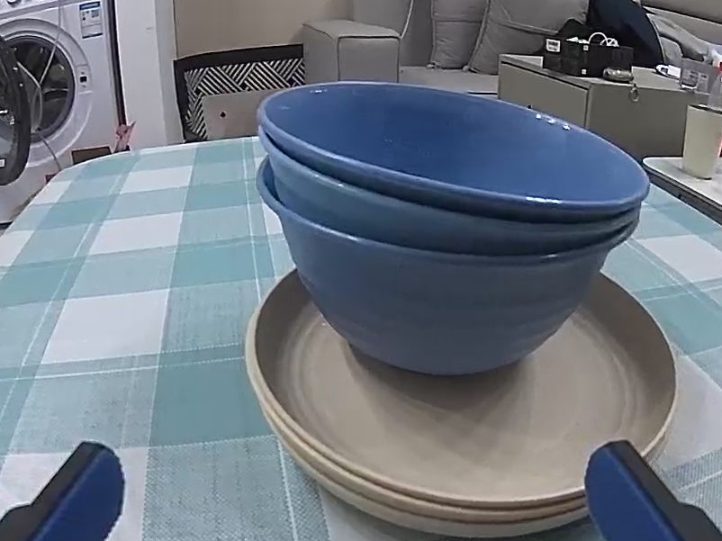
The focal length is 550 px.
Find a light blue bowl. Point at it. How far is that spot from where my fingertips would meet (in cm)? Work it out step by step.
Where the fingertips would meet: pixel (354, 429), depth ~ 13.1 cm
Light blue bowl: pixel (338, 204), depth ~ 17.7 cm
Ahead = object depth - fingertip depth = 17.7 - 13.1 = 4.6 cm
Right of the fingertips ~ -0.6 cm
Down from the fingertips ~ -6.1 cm
Total distance = sqrt(ahead**2 + right**2 + down**2) = sqrt(4.6**2 + (-0.6)**2 + (-6.1)**2) = 7.7 cm
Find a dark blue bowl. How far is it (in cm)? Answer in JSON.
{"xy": [457, 151], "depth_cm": 29.9}
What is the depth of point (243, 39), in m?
2.067
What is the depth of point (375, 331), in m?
0.213
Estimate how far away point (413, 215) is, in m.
0.167
